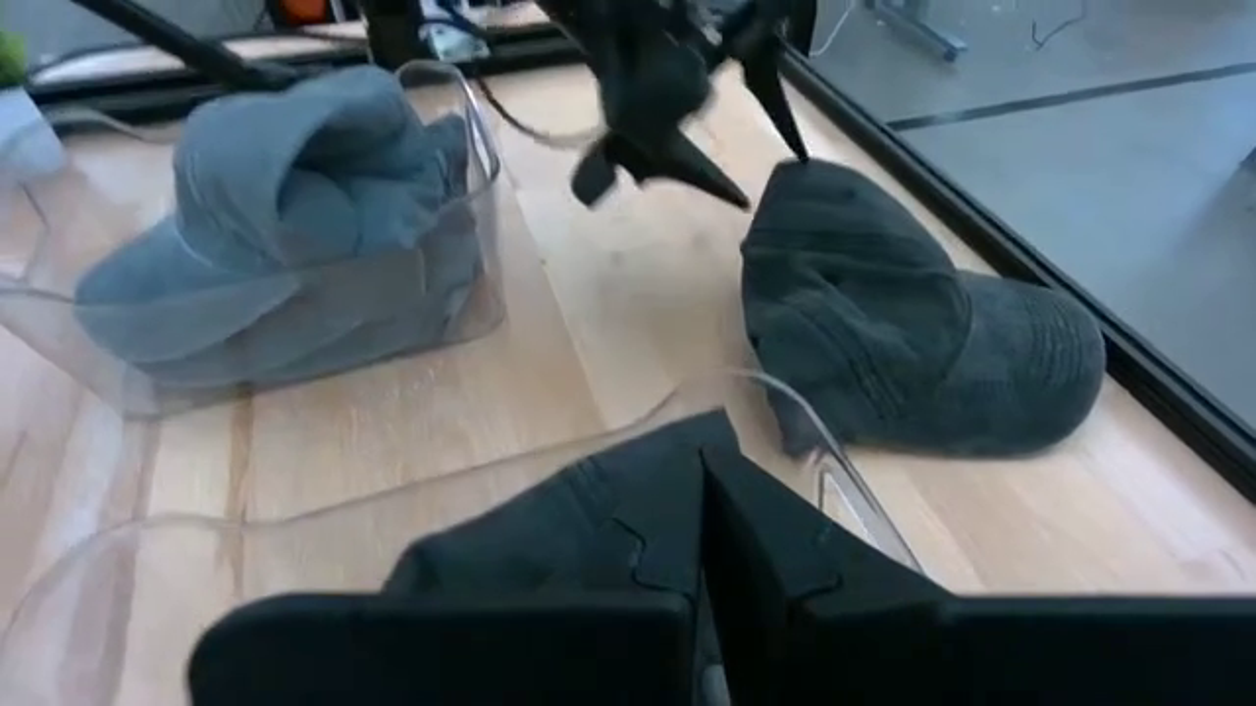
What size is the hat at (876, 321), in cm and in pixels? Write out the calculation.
Actual span ≈ 20.2 cm
Edges: (744, 243), (1064, 434)
Span in the image = √((1064 − 744)² + (434 − 243)²) = 373 px
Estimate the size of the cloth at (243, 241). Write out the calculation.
Actual span ≈ 21.5 cm
Edges: (81, 280), (465, 190)
Span in the image = √((465 − 81)² + (280 − 190)²) = 394 px
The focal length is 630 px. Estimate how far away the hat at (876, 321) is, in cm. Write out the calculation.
Depth = focal length × actual span / span in the image = 630 × 20.2 / 373 = 34.1 cm
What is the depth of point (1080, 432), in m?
0.35
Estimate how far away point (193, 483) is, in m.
0.33
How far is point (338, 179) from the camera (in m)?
0.32
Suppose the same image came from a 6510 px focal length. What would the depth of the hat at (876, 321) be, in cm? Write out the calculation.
Depth = focal length × actual span / span in the image = 6510 × 20.2 / 373 = 352.6 cm
